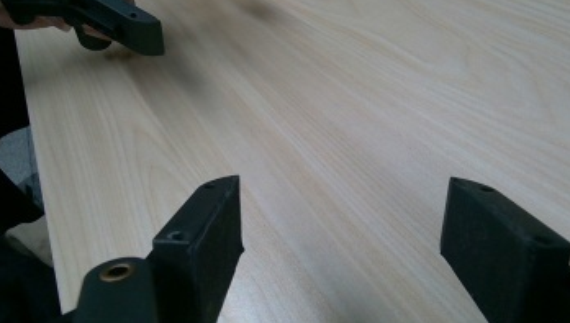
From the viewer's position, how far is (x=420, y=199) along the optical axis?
15.1 centimetres

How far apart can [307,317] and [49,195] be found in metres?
0.18

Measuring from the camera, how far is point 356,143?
0.18m

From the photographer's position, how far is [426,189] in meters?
0.15

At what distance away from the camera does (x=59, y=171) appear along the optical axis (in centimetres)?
23.9

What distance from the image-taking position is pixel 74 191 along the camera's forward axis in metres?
0.22

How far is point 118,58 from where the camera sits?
1.013ft

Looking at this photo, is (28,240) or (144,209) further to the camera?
(28,240)

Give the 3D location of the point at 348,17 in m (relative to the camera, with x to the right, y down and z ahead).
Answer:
(0.044, -0.099, 0.246)

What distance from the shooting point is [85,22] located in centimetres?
20.0

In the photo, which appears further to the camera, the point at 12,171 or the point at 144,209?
the point at 12,171

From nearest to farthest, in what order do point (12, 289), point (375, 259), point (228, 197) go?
point (228, 197), point (375, 259), point (12, 289)

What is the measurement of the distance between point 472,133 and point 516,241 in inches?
4.28

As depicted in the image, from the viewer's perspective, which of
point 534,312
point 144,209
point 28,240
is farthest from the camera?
point 28,240

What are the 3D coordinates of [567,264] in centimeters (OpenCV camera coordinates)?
(5.2, 1.9, 6.2)

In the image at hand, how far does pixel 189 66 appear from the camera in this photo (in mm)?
269

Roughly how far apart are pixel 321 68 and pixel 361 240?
118 mm

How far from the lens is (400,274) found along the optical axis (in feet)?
0.44

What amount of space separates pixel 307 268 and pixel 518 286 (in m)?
0.09

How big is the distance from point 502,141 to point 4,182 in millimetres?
523

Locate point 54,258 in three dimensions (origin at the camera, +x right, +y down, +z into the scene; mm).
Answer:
(-121, 51, 194)

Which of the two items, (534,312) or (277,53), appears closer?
(534,312)

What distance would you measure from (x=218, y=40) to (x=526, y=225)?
0.26 m
